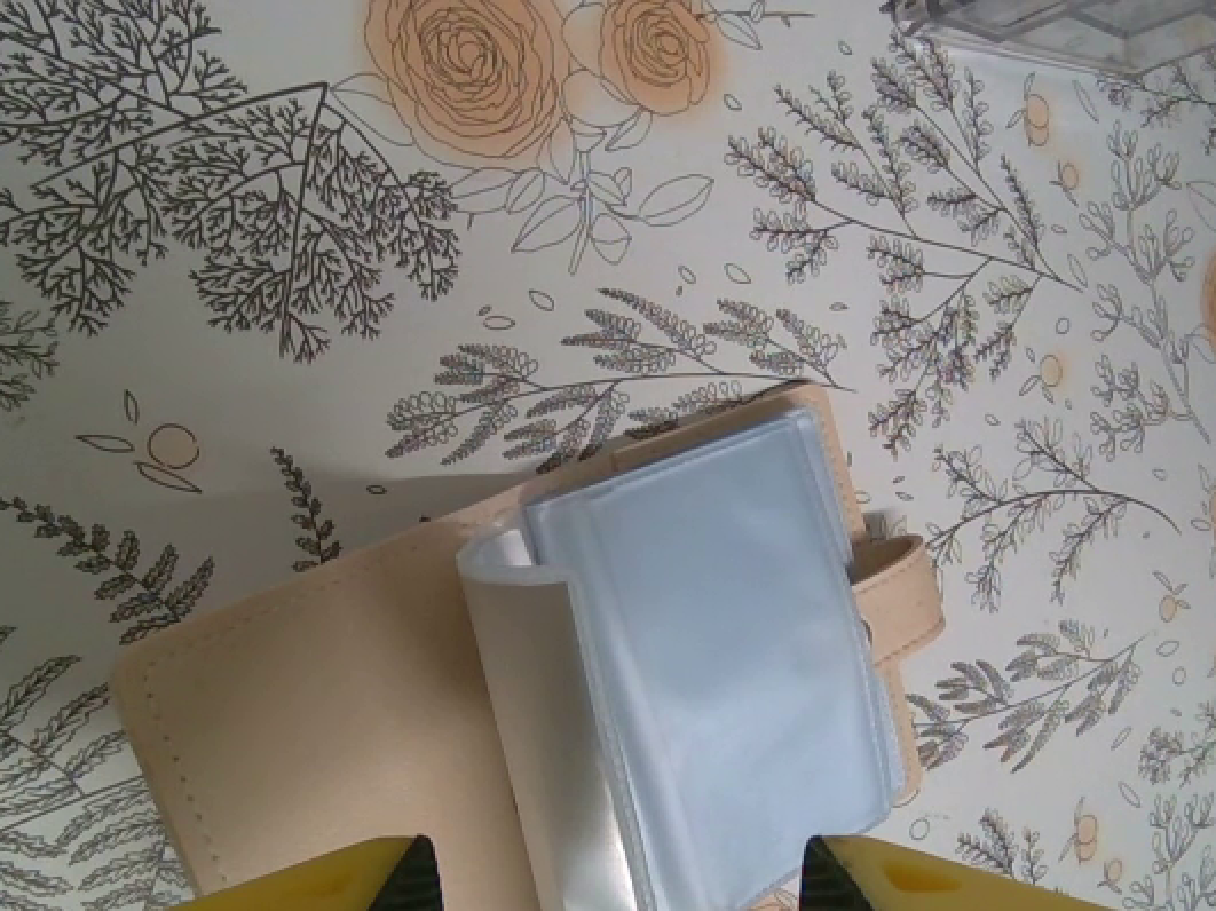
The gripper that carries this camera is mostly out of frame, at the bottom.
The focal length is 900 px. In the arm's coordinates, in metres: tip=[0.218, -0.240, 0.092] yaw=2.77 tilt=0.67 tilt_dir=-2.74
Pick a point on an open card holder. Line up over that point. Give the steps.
Open card holder: at (275, 713)
Spot straight below the gripper: (441, 763)
Gap right in the picture ≈ -0.026 m
Gap up in the picture ≈ 0.011 m
Picture right, in the arm's axes = (cos(yaw), sin(yaw)) = (cos(2.77), sin(2.77)) = (-0.932, 0.363)
Picture up, in the arm's axes = (-sin(yaw), cos(yaw)) = (-0.363, -0.932)
Move = gap right * picture right + gap up * picture up = -0.026 * (-0.932, 0.363) + 0.011 * (-0.363, -0.932) = (0.020, -0.020) m
New position = tip + move = (0.218, -0.240) + (0.020, -0.020) = (0.238, -0.260) m
Length of the move = sqrt(0.020^2 + (-0.020)^2) = 0.028 m
Lined up already (within 0.02 m)? 0.028 >= 0.02, so no
